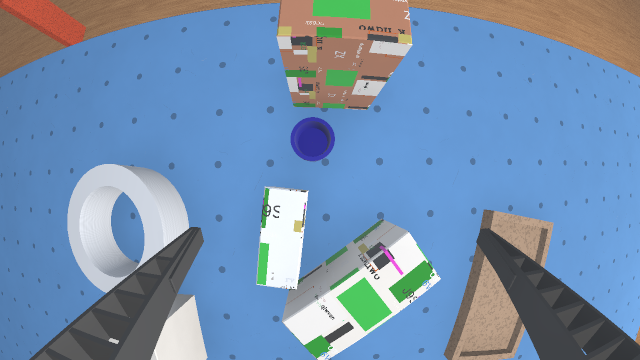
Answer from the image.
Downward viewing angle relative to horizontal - 88 deg
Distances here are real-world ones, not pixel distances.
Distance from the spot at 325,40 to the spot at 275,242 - 127 millimeters
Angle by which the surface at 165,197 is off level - 90 deg
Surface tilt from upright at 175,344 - 0 deg
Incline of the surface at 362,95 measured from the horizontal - 90 deg
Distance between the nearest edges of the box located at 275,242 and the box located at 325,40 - 69 millimeters
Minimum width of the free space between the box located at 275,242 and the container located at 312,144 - 23 millimeters
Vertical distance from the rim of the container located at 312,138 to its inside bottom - 19 millimeters
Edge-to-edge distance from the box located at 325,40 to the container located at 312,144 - 14 millimeters
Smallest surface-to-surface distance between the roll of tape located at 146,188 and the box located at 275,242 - 74 millimeters
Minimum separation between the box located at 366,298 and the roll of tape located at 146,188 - 99 millimeters
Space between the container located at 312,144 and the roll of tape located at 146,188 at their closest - 110 millimeters
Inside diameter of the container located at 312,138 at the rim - 28 millimeters
